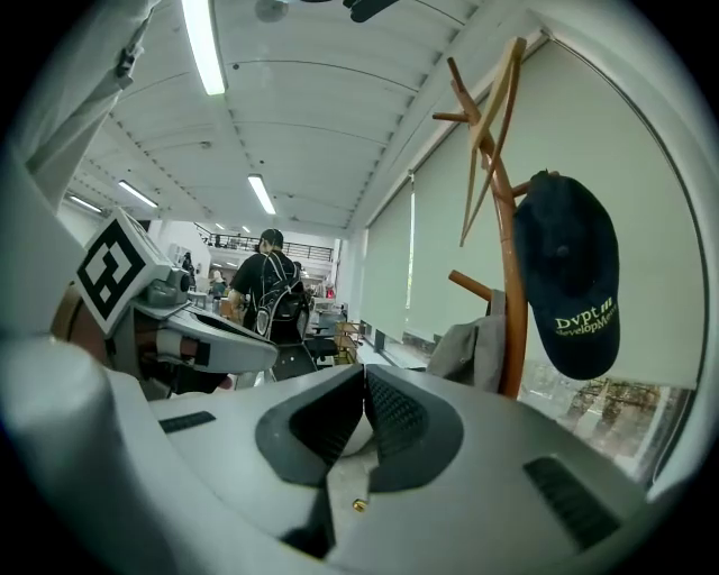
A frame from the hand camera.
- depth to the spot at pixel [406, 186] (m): 1.91
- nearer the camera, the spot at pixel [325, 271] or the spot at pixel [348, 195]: spot at pixel [348, 195]
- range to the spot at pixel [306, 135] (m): 1.61
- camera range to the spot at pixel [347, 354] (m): 2.61
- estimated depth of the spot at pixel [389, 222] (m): 2.34
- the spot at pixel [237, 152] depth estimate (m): 1.74
